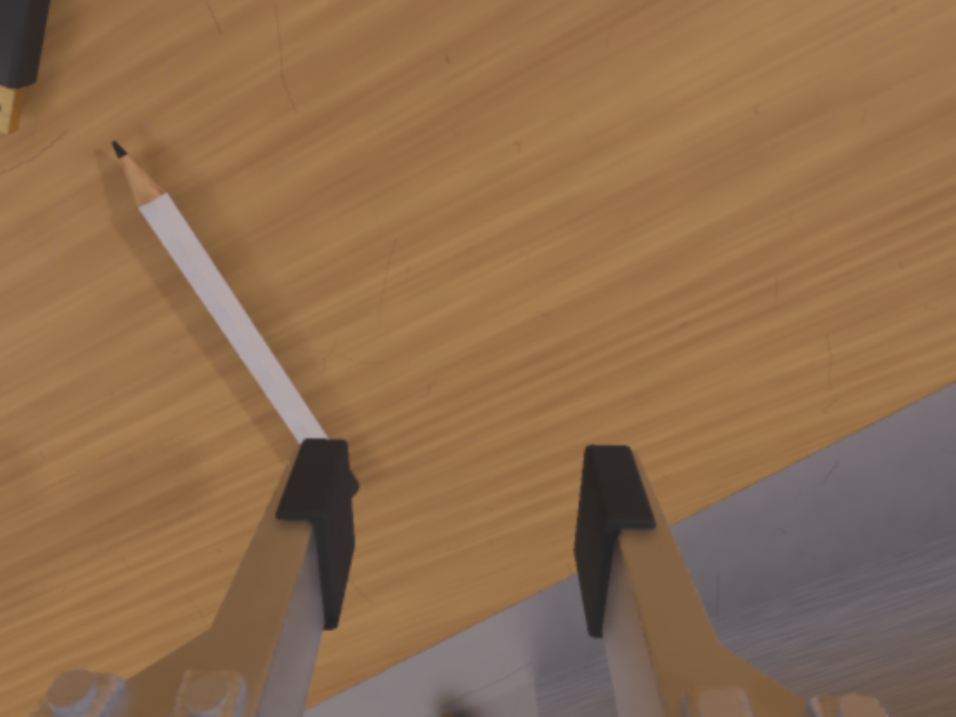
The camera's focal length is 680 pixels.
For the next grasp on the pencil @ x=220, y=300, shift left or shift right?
left
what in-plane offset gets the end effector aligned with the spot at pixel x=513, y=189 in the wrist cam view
1.1 cm right; 3.8 cm up
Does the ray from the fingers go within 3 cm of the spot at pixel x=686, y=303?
no
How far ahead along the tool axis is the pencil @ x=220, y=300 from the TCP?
6.1 cm
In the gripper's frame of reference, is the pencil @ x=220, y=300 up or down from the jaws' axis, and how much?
1.0 cm up
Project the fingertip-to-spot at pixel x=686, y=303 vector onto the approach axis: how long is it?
7.5 cm
